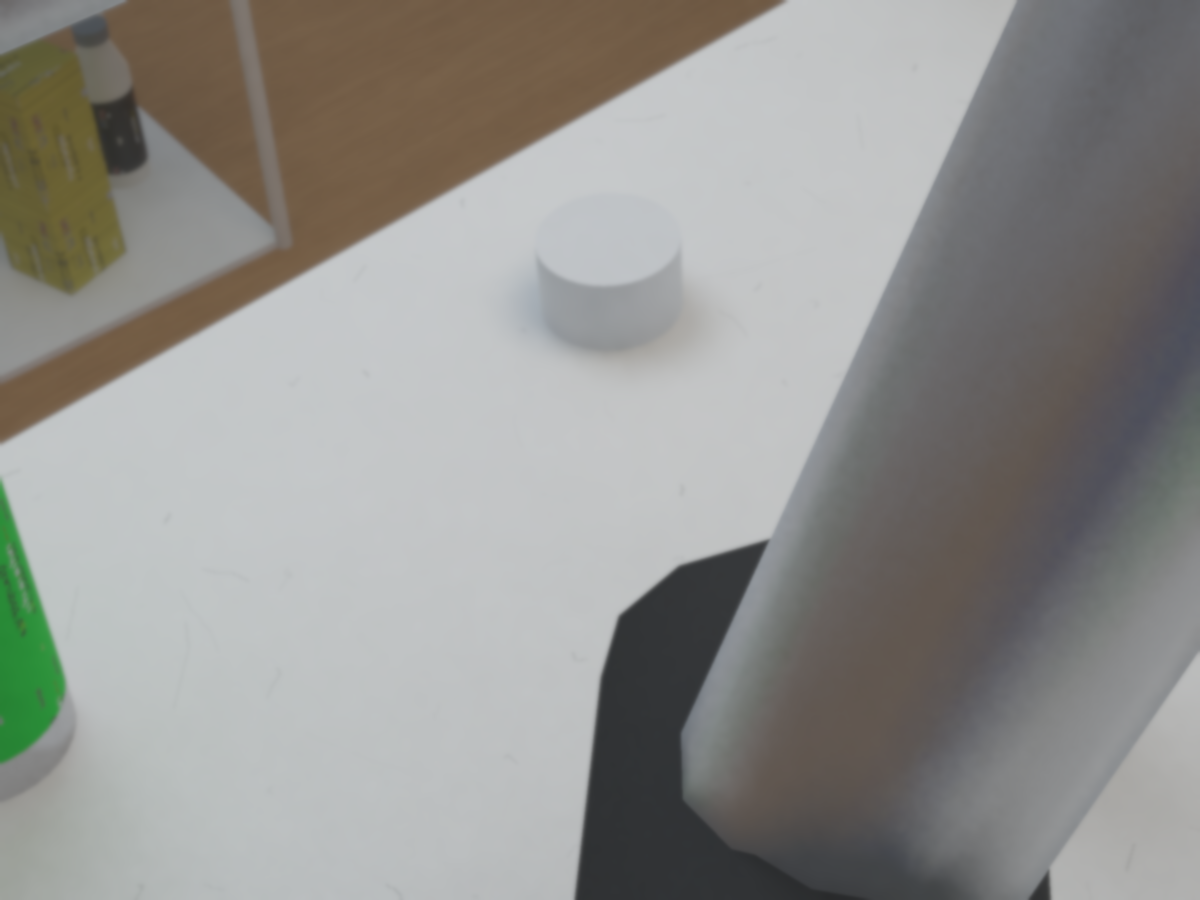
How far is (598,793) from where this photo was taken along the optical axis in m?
0.470

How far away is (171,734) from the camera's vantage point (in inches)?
26.00

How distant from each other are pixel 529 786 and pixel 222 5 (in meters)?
1.724

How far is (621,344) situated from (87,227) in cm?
123.5

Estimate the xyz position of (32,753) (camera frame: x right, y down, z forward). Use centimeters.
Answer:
(-15.7, 8.4, 64.2)

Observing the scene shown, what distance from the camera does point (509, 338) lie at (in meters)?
0.775

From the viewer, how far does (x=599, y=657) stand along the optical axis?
0.673 meters

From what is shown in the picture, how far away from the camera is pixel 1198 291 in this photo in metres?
0.314

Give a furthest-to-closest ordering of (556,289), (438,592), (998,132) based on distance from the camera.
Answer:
(556,289), (438,592), (998,132)

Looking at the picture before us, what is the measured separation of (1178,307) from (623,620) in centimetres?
20.6

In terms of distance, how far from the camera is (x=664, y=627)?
1.582 ft

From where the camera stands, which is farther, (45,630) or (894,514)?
(45,630)

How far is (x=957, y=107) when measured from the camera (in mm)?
855

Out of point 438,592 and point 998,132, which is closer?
point 998,132

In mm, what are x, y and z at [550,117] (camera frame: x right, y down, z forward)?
(-45, -299, 2089)

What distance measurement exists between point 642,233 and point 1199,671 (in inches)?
9.15

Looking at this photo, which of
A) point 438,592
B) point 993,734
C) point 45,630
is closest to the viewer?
point 993,734

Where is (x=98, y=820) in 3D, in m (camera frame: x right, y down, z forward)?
(-0.138, 0.102, 0.640)

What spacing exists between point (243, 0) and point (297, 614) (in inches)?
47.04

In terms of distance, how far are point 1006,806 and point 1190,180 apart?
0.134 m

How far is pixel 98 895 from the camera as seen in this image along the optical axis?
622mm

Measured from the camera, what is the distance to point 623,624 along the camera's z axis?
500mm
